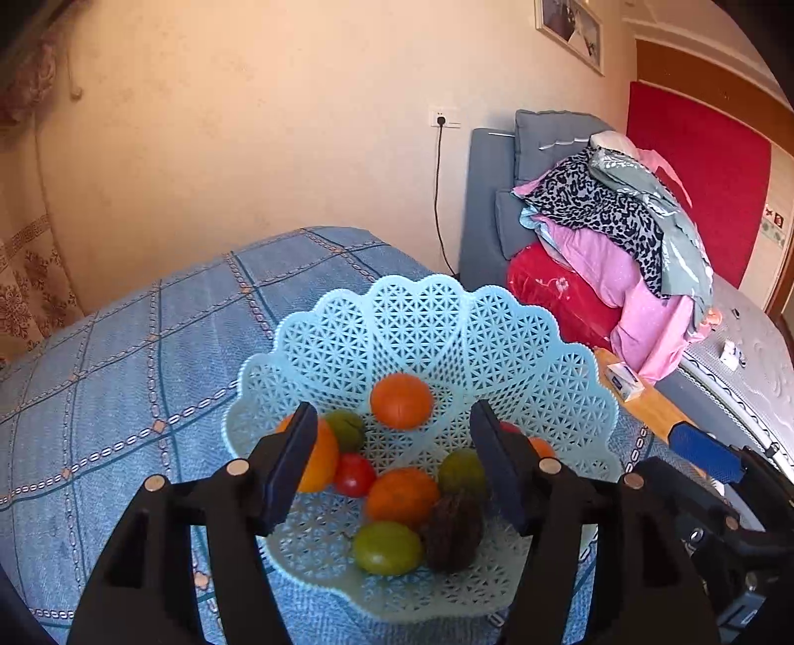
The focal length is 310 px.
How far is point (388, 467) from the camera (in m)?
0.17
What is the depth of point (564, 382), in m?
0.17
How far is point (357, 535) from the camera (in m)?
0.11
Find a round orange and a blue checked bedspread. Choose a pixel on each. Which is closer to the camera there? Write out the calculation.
Round orange: pixel (401, 399), depth ≈ 14.8 cm
Blue checked bedspread: pixel (186, 332), depth ≈ 26.4 cm
Depths: 14.8 < 26.4
Answer: round orange
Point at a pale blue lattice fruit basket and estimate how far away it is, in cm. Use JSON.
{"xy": [475, 346], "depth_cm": 22.1}
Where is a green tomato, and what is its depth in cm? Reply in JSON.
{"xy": [384, 547], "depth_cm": 10.1}
